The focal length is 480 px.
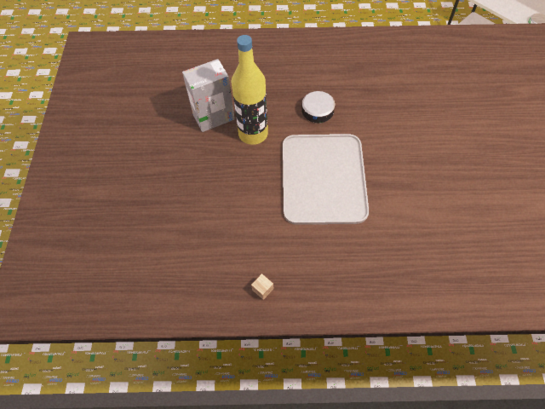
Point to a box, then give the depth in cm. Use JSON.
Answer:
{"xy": [209, 95], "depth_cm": 114.4}

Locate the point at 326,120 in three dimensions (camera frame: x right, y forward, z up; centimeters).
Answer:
(14.0, 124.1, 21.7)

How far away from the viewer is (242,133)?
119.3 centimetres

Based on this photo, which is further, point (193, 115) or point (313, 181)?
point (193, 115)

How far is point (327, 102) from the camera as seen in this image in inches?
48.63

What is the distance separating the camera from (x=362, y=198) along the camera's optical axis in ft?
3.71

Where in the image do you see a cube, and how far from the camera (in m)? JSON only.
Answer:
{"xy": [262, 286], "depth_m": 0.997}

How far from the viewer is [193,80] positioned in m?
1.12

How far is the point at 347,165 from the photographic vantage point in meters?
1.18

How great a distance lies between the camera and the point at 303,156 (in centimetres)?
119.3

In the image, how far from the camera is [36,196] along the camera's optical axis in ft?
3.80

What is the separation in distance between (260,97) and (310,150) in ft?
0.66

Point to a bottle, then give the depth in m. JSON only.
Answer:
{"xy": [249, 95], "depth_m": 1.063}

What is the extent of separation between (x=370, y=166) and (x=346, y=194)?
104 mm

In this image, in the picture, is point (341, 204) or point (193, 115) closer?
point (341, 204)

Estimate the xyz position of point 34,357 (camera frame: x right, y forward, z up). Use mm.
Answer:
(-915, 1866, -588)

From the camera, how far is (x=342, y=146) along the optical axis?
1205 millimetres

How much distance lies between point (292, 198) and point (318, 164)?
11.9 cm

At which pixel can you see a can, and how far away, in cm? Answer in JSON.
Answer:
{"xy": [318, 106], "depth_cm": 122.9}

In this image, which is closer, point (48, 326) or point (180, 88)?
point (48, 326)

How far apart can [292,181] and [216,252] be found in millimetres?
251
